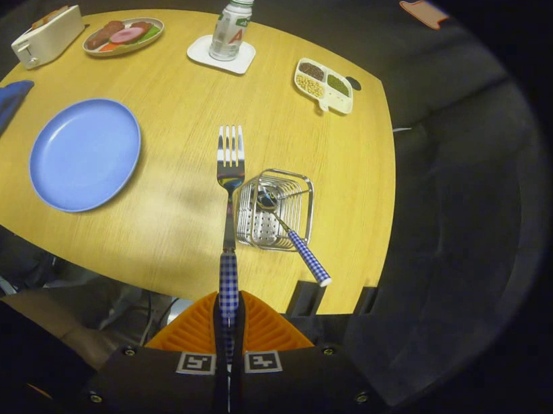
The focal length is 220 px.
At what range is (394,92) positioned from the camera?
0.60 meters

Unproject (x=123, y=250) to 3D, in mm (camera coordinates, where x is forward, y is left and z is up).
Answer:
(257, 218, -75)

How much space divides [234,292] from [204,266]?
0.654 ft

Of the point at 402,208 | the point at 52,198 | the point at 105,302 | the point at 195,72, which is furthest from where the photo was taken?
the point at 402,208

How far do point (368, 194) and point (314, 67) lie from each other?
0.39 m

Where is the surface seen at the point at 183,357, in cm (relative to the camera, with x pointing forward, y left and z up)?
(5.7, 3.0, -6.4)

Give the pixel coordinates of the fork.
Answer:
(230, 180)

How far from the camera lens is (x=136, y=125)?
261mm

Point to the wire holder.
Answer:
(282,211)

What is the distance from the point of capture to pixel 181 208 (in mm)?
301

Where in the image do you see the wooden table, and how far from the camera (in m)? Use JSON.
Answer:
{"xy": [173, 226], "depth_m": 0.292}

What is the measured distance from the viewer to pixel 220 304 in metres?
0.11

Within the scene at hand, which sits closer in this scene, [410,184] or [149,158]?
[149,158]

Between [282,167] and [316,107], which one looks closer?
[282,167]

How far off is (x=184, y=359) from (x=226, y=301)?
0.06m

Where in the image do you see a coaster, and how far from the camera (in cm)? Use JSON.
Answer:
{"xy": [201, 54], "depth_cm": 34.7}

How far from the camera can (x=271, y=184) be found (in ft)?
1.17

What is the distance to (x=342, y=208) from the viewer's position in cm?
40.4

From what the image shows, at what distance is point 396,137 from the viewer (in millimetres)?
726

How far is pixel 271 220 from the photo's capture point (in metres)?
0.34

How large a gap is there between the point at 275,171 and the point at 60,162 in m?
0.34
